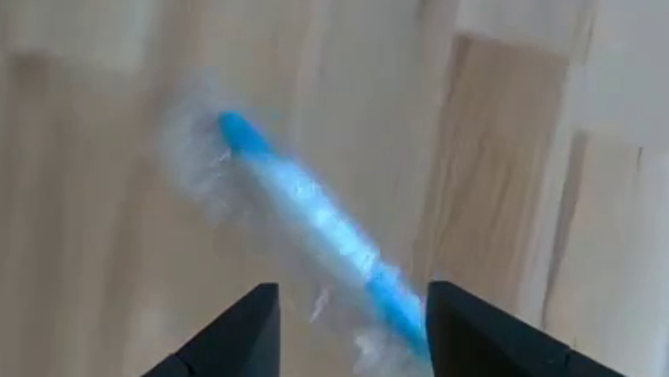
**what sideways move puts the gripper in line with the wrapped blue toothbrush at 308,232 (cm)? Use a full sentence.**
For the fingers to line up with the wrapped blue toothbrush at 308,232, the hand should shift 1.1 cm left.

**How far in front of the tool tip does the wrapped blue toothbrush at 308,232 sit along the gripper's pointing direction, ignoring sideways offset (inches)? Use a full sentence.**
Looking down the gripper's axis, the fingertips are behind the wrapped blue toothbrush at 308,232 by 2.2 in.

